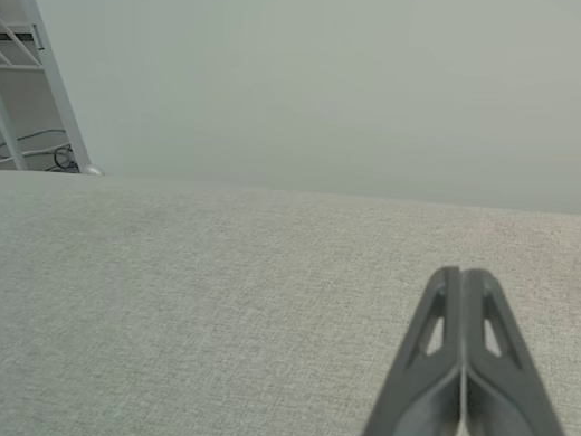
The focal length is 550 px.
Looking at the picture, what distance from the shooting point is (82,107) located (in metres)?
0.93

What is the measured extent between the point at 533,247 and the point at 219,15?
52.0 centimetres

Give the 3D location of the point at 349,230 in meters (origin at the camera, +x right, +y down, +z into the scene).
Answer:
(0.046, 0.011, 0.441)

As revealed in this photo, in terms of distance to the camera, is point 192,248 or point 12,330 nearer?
point 12,330

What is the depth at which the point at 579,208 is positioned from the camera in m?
0.63

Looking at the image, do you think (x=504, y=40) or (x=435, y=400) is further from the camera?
(x=504, y=40)

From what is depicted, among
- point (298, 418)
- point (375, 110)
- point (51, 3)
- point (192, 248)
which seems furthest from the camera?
point (51, 3)

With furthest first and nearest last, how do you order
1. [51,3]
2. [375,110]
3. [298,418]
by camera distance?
[51,3] → [375,110] → [298,418]

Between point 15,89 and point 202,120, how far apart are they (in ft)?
6.62

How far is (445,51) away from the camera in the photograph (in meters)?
0.62

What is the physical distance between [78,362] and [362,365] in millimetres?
158

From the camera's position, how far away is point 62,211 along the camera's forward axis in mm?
534

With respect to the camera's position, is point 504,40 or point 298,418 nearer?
point 298,418

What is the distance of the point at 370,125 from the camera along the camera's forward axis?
71.7 cm

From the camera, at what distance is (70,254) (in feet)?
1.49

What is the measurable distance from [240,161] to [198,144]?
0.219 ft

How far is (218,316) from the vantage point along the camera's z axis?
35.8cm

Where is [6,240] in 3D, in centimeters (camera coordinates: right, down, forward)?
(-21.3, 1.9, 49.1)

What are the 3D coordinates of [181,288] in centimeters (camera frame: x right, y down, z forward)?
(-6.9, 4.7, 39.2)

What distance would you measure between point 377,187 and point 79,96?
465 millimetres

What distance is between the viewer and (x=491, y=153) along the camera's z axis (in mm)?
655

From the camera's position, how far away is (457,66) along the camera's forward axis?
0.62m

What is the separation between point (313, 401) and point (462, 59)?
18.68 inches
